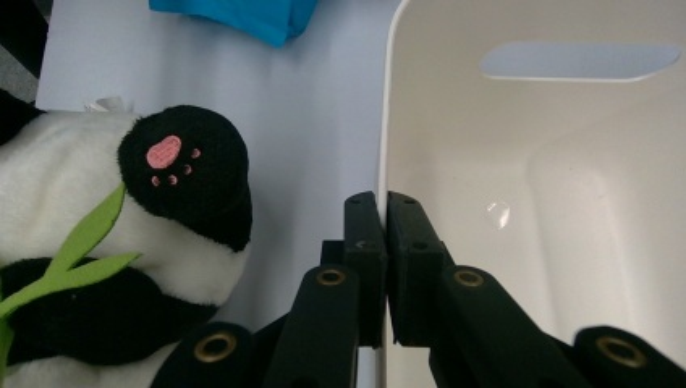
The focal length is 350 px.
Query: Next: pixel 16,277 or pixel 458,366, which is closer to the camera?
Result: Pixel 458,366.
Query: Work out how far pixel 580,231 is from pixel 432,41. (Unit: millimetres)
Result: 159 millimetres.
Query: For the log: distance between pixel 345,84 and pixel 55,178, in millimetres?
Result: 192 millimetres.
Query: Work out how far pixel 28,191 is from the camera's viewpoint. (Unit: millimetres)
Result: 134 millimetres.
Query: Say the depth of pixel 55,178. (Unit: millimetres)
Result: 137 millimetres.
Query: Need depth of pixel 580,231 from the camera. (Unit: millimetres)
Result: 225 millimetres.
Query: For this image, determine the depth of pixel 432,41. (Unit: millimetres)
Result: 165 millimetres.
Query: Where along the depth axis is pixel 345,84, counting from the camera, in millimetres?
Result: 270 millimetres.
